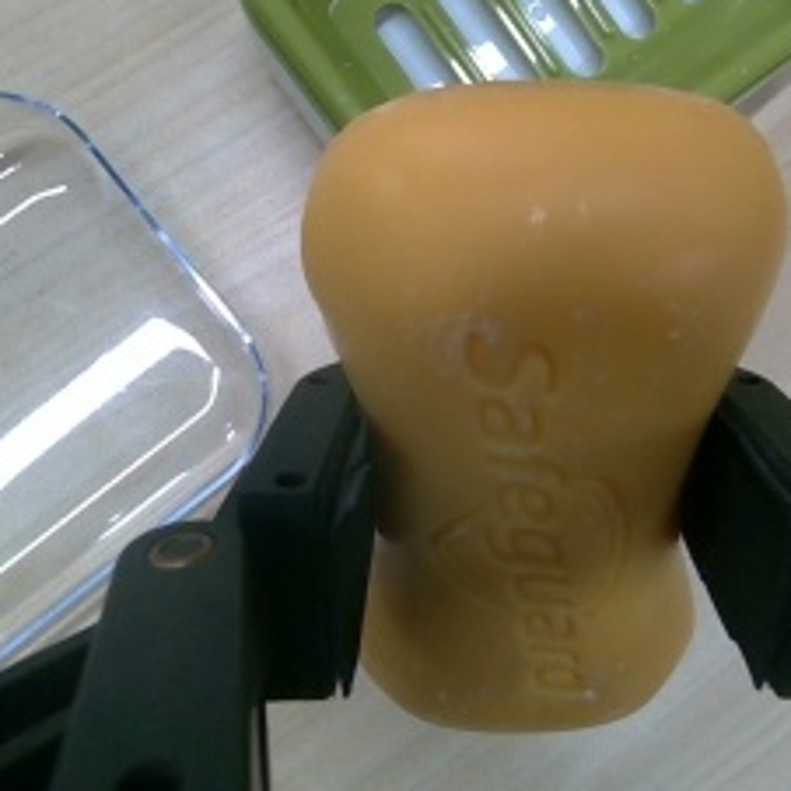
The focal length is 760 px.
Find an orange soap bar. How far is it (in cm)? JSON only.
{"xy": [544, 239], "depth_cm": 6.9}
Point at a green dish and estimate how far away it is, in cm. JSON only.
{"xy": [379, 22], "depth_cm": 18.6}
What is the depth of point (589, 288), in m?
0.070
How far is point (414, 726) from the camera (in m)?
0.198
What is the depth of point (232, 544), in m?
0.070
